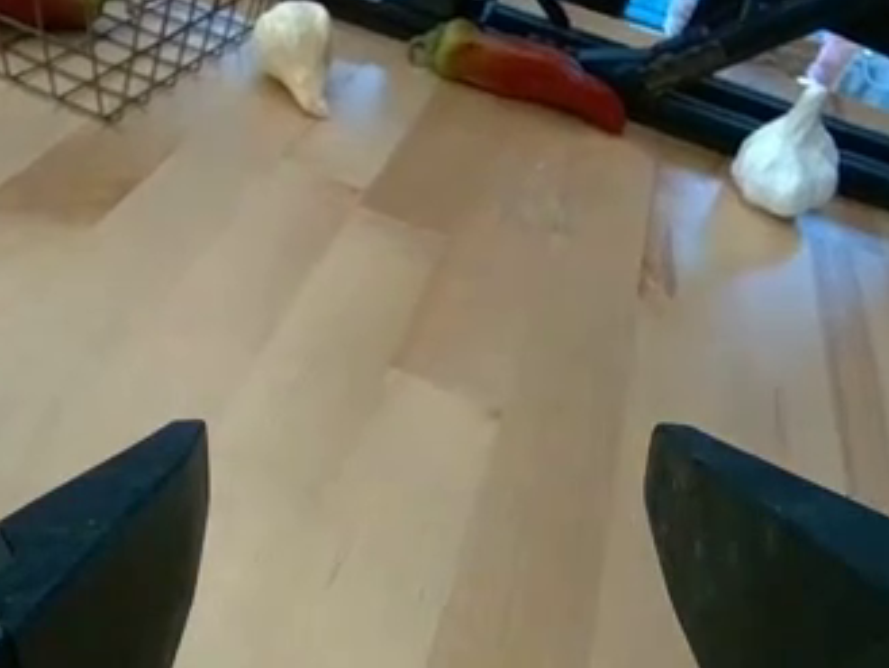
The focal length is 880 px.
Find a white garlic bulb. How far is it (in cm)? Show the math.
Location: (293, 28)
Edges: (293, 1), (293, 96)
Size in pixels = 96 - 1 = 95 px
Physical size ≈ 5.3 cm
Distance from the camera = focal length · physical size / size in pixels = 880 · 5.3 / 95 = 49.1 cm
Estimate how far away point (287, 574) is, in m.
0.28
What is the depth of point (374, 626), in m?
0.27
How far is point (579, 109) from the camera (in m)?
0.55
